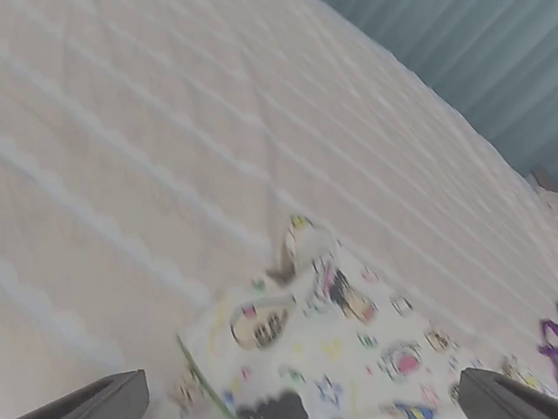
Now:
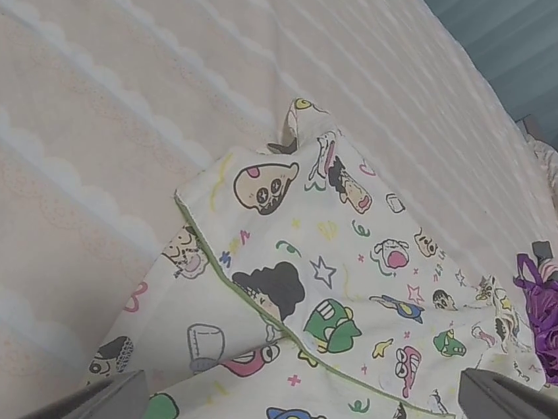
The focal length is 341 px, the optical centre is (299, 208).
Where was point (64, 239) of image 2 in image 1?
[76, 389]
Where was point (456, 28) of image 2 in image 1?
[453, 93]
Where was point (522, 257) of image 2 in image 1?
[545, 323]
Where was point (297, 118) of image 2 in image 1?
[295, 237]
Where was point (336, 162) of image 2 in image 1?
[336, 276]
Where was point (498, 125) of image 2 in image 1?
[506, 186]
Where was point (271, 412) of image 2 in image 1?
out of view
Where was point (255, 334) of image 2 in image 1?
out of view
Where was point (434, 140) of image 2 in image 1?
[439, 224]
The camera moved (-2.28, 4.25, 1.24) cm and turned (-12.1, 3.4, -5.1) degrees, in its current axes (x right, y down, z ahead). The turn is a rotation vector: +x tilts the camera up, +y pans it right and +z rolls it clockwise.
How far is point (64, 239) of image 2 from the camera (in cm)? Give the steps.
In image 1: (76, 389)
Lens distortion: too large to triangulate
Estimated depth ≈ 16.5 cm
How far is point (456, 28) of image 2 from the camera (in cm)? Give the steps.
In image 1: (453, 93)
Lens distortion: too large to triangulate
Estimated depth ≈ 127.4 cm
